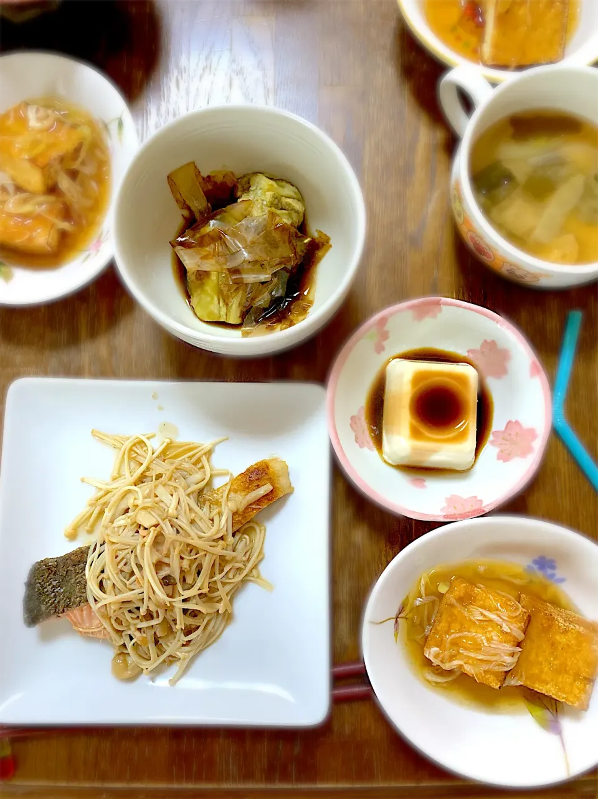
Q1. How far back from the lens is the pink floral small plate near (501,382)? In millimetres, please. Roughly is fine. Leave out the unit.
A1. 491

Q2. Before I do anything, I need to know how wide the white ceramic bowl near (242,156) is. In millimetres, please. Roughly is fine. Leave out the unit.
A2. 130

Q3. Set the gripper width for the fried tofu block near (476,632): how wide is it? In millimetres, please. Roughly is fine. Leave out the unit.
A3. 60

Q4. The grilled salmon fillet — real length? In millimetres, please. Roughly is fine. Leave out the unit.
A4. 167

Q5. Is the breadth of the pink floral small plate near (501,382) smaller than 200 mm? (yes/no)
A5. yes

